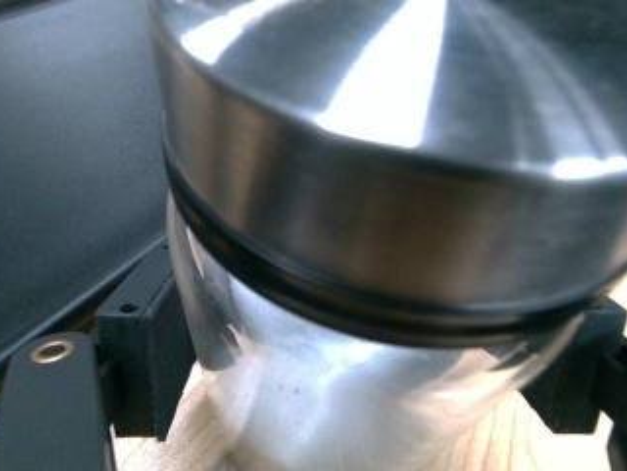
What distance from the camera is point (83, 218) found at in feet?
0.547

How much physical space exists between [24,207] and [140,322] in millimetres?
133

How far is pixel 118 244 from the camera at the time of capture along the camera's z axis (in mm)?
161

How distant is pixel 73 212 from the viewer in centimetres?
16.8

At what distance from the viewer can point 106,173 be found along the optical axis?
0.185 m

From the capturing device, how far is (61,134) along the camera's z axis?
7.78 inches

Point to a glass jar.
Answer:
(347, 393)

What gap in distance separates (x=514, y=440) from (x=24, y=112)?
252 mm

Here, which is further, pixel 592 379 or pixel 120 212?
pixel 120 212

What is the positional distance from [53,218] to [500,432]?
0.179 meters

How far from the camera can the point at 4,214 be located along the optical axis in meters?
0.162

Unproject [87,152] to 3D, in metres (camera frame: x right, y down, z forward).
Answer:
(-0.105, -0.039, 0.192)

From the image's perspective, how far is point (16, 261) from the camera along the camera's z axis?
0.149m

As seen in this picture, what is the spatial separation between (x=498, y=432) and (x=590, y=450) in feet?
0.079

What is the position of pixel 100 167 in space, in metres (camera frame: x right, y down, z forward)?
(-0.096, -0.030, 0.187)

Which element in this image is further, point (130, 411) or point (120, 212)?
point (120, 212)

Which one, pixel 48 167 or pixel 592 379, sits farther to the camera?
pixel 48 167

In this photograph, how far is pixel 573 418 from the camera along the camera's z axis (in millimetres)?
79
